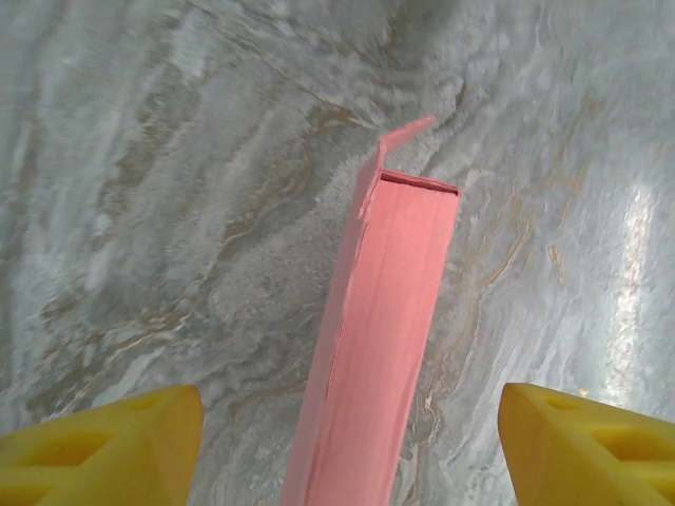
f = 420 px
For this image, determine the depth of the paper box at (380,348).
6.4in.
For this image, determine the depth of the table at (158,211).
11.6in.
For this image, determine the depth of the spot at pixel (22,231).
12.2in.
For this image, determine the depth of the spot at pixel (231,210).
11.3in.
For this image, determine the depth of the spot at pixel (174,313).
11.3in.
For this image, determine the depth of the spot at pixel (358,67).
11.2in.
